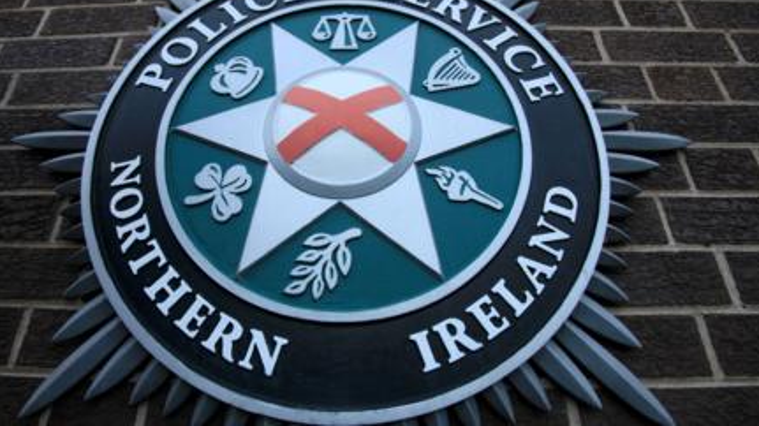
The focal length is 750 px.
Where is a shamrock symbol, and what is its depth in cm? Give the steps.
Position in the image: (221, 190)
Opposite edges: (187, 205), (249, 175)
Size in the image = sqrt((249 - 187)**2 + (205 - 175)**2) = 69 px
Real size ~ 12.2 cm
Depth = focal length * real size / size in the image = 750 * 12.2 / 69 = 132.6 cm
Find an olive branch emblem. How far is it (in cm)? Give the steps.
Position in the image: (323, 263)
Opposite edges: (293, 294), (354, 227)
Size in the image = sqrt((354 - 293)**2 + (294 - 227)**2) = 91 px
Real size ~ 15.3 cm
Depth = focal length * real size / size in the image = 750 * 15.3 / 91 = 126.1 cm
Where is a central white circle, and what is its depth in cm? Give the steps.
Position in the image: (342, 132)
Opposite edges: (266, 138), (420, 127)
Size in the image = sqrt((420 - 266)**2 + (138 - 127)**2) = 154 px
Real size ~ 28.0 cm
Depth = focal length * real size / size in the image = 750 * 28.0 / 154 = 136.4 cm
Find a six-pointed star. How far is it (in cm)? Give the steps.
Position in the image: (377, 206)
Opposite edges: (176, 129), (511, 129)
Size in the image = 511 - 176 = 335 px
Real size ~ 60.6 cm
Depth = focal length * real size / size in the image = 750 * 60.6 / 335 = 135.7 cm
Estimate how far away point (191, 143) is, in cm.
138.9
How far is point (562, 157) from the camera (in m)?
1.36
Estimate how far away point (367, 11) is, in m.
1.55
